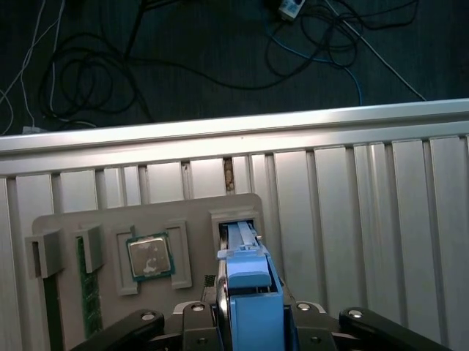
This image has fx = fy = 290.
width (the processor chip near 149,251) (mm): 34
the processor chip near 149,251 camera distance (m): 0.251
